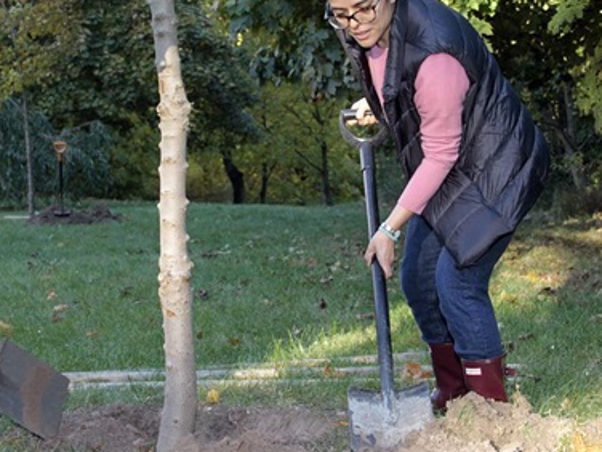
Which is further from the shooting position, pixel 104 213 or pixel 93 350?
pixel 104 213

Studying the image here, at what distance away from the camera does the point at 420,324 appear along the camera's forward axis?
174 inches

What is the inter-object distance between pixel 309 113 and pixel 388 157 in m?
16.2

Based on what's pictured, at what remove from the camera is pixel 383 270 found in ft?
12.8

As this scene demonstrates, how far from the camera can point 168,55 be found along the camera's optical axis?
3.49m

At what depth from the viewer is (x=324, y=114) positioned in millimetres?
34426

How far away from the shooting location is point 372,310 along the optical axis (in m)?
7.17

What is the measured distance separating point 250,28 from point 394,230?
280 inches

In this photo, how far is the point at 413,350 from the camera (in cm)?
577

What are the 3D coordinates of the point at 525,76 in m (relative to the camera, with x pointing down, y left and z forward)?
(-1.93, -2.90, 13.77)

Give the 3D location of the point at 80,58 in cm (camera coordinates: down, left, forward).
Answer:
(-394, 517, 2545)

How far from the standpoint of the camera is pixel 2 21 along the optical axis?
53.5ft

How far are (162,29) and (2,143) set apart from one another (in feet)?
62.9

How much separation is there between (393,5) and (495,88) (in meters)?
0.50

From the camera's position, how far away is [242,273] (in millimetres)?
9291

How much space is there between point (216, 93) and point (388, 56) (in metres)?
23.6

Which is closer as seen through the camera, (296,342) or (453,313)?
(453,313)

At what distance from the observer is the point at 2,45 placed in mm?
16724

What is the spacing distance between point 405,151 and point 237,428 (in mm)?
1248

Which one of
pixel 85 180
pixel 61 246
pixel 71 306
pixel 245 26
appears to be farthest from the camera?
pixel 85 180

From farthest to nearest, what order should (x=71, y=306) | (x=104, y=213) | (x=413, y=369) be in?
(x=104, y=213) > (x=71, y=306) > (x=413, y=369)

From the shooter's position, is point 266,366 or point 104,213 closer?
point 266,366

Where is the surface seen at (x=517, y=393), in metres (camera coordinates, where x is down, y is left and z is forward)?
(0.60, -0.77, 3.85)
